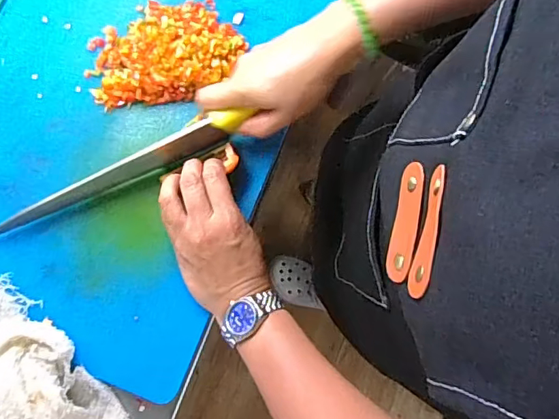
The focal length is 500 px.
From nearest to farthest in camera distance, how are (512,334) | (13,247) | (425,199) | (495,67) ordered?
(512,334) → (495,67) → (425,199) → (13,247)

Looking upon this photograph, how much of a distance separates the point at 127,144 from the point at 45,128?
0.261 feet

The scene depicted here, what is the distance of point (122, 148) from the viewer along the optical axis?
0.465 metres

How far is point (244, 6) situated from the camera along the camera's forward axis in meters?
0.486

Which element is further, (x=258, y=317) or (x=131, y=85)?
(x=131, y=85)

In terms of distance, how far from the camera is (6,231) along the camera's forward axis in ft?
1.468

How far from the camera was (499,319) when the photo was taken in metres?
0.186

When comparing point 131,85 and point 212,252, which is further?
point 131,85

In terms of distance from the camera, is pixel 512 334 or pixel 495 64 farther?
pixel 495 64

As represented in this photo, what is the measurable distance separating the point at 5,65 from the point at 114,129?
0.403ft

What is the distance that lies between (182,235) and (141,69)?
0.163 metres

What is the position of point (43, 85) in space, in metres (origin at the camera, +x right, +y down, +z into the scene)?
(-0.225, -0.119, 0.466)

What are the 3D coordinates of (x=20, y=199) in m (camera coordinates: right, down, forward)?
(-0.235, -0.009, 0.449)

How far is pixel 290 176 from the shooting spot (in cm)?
132.9

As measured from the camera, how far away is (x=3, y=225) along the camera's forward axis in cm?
44.7

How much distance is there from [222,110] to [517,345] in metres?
0.304

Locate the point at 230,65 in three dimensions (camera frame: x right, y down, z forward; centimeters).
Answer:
(-4.6, -13.6, 46.4)

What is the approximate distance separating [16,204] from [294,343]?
0.276 metres

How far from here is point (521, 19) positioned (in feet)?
0.711

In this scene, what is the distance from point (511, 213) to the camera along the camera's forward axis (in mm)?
189

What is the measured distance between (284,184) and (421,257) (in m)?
1.082

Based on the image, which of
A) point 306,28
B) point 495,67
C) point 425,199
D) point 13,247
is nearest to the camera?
point 495,67

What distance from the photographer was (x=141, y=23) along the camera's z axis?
1.549ft
